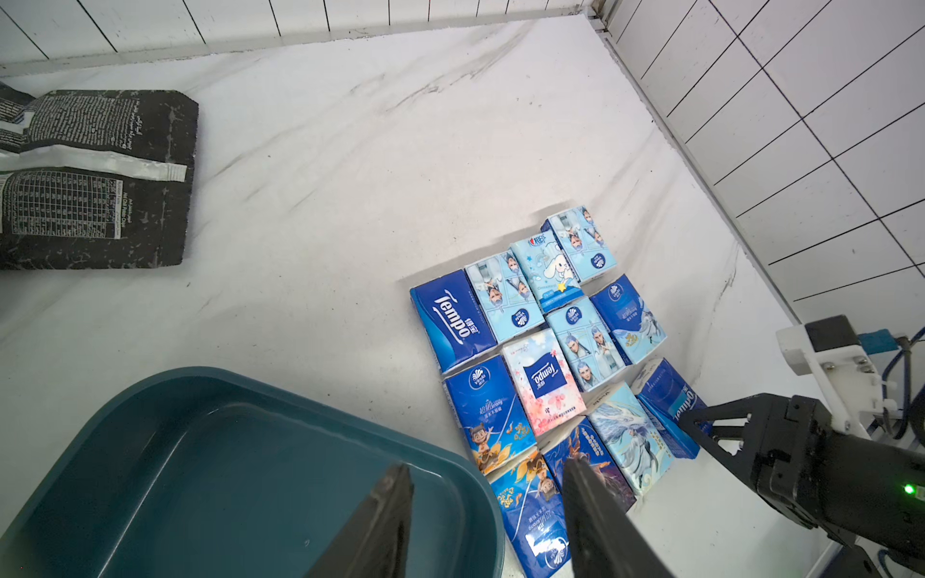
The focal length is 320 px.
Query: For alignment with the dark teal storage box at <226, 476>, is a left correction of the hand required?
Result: yes
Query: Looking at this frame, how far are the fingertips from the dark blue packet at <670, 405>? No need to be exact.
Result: Close to 27 centimeters.
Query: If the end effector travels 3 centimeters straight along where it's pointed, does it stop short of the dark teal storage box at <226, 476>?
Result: yes
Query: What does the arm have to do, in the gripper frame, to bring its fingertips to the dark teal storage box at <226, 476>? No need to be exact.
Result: The gripper should go 18 centimeters to the left, 12 centimeters down and 8 centimeters forward.
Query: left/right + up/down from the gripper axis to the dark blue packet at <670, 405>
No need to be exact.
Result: The in-plane displacement from the gripper axis to the dark blue packet at <670, 405> amounts to 17 centimeters to the right and 13 centimeters down.
